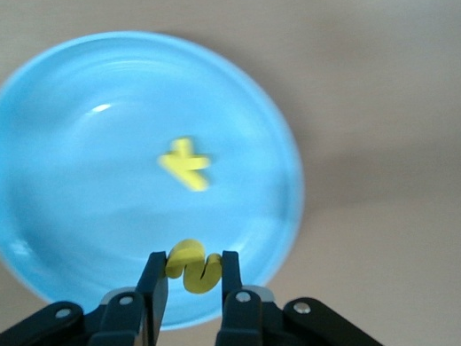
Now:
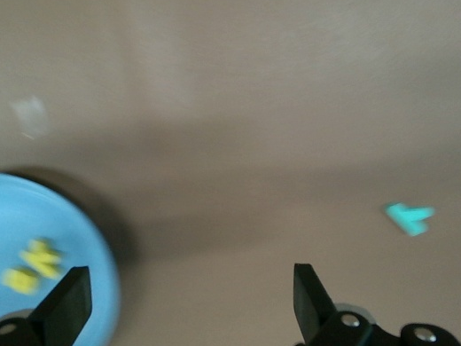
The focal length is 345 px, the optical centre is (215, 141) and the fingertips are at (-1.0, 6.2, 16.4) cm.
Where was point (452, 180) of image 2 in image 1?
out of view
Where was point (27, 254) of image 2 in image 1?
[169, 159]
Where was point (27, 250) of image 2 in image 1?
[171, 154]
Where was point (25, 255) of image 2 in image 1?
[167, 161]
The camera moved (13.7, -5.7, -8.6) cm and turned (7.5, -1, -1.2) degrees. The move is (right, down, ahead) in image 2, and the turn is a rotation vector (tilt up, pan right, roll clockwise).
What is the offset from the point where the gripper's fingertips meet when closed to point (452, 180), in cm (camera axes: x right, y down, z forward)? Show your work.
In image 1: out of view, so can't triangulate
Depth by eye ≈ 28.6 cm
Right of the camera ≈ 19.9 cm
Down from the camera ≈ 3.3 cm
Offset = (right, down, depth) - fingertips = (19.9, 3.3, 28.6) - (-1.0, 6.2, 16.4) = (20.9, -2.9, 12.2) cm
Is that point where the fingertips would close? no
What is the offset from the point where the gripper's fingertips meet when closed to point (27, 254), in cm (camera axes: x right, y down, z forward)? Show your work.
In image 1: (169, 159)
Lens distortion: small
With the camera's turn undone = (169, 159) rotated by (-7.5, 1, 1.2) degrees = (174, 204)
Shift in x = 174 - 27 = 147 px
Pixels from centre = 174 - 215 = -41 px
Depth = (focal length * move right - pixels from centre * move ahead) / shift = (345 * 13.7 - (-41) * (-8.6)) / 147 = (4726.5 - 352.6) / 147 = 4373.9 / 147 = 29.8 cm
Right of the camera ≈ -16.5 cm
Down from the camera ≈ 9.9 cm
Offset = (right, down, depth) - fingertips = (-16.5, 9.9, 29.8) - (-1.0, 6.2, 16.4) = (-15.5, 3.7, 13.4) cm
Is that point where the fingertips would close? no
